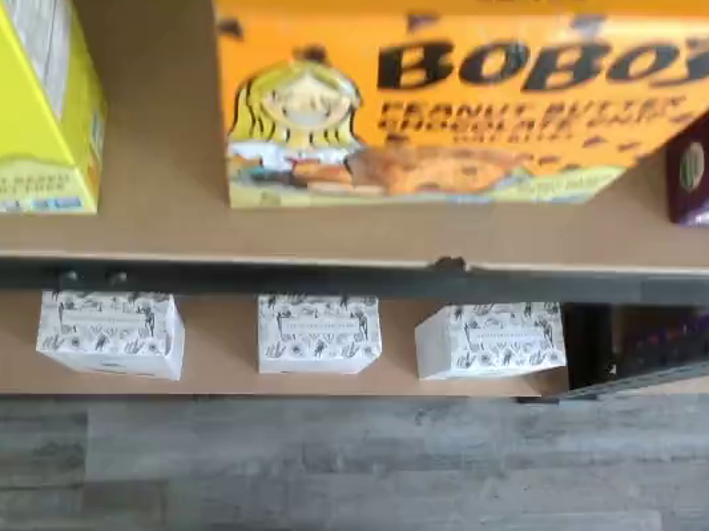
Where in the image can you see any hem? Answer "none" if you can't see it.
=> none
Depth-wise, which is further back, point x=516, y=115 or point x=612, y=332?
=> point x=612, y=332
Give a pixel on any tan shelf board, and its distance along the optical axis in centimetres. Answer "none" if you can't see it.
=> x=180, y=213, 33.4 centimetres
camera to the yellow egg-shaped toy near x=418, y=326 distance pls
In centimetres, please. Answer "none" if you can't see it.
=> none
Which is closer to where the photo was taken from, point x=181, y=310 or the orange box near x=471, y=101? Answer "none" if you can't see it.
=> the orange box near x=471, y=101
